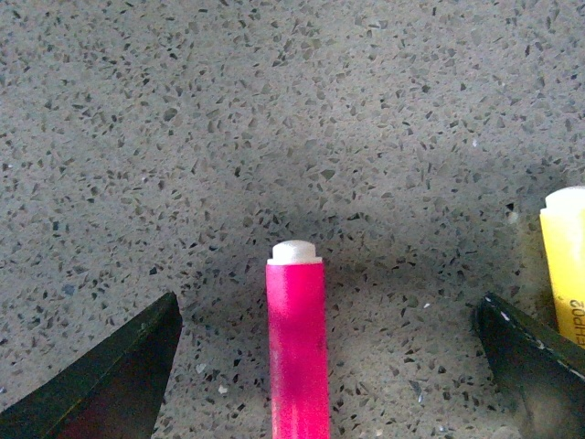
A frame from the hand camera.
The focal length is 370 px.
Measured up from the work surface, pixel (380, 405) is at 0.0 cm.
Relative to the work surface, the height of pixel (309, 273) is 1.6 cm.
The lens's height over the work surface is 10.6 cm.
